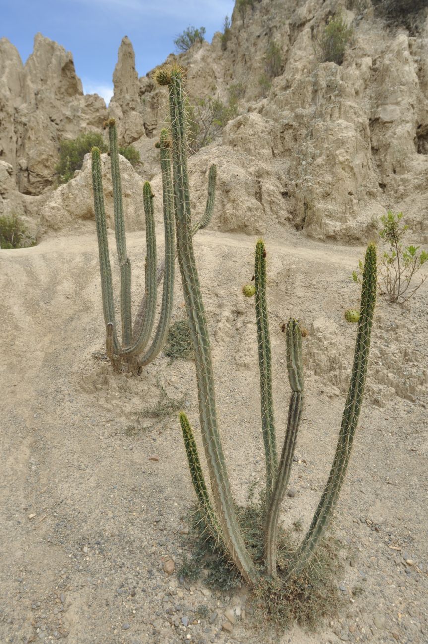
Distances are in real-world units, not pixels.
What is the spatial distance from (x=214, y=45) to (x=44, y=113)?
13.2m

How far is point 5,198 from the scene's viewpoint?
16.8 metres

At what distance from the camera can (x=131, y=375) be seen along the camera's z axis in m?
6.91

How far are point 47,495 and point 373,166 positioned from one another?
48.1 feet

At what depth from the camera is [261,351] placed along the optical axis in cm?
337

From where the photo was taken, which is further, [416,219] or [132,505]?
[416,219]

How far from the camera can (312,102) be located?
15078 millimetres

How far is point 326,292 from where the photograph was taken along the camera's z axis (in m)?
9.14

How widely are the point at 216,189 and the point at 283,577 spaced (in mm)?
12572

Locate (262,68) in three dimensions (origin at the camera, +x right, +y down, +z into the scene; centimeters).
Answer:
(297, -1551, 2214)

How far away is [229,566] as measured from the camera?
11.8 ft

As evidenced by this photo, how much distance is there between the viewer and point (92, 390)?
6.72m

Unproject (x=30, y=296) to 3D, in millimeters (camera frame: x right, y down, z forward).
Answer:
(-4772, -662, 9391)

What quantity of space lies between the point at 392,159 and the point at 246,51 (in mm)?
16615

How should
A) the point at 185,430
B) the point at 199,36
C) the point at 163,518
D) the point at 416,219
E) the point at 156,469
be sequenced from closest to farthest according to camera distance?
1. the point at 185,430
2. the point at 163,518
3. the point at 156,469
4. the point at 416,219
5. the point at 199,36

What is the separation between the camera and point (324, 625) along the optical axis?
3238 millimetres

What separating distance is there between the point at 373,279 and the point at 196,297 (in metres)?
1.36

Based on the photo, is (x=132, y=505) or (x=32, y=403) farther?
(x=32, y=403)

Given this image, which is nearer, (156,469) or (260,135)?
(156,469)

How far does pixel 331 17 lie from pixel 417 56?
6.32 metres

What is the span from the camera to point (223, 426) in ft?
20.9

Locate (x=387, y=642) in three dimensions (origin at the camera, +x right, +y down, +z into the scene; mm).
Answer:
(1536, 2845, 3213)

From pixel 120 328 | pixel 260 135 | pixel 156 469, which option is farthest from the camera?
pixel 260 135
